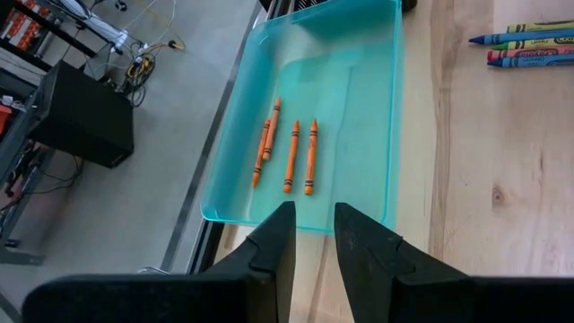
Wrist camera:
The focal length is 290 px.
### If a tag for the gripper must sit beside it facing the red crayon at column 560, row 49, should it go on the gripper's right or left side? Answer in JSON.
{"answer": "right"}

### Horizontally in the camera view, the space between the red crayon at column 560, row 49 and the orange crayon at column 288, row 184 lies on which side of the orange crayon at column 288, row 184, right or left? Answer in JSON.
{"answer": "right"}

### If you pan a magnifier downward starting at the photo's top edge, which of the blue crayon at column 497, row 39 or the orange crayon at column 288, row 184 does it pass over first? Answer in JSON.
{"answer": "the blue crayon"}

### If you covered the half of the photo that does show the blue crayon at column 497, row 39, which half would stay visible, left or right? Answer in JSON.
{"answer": "left"}

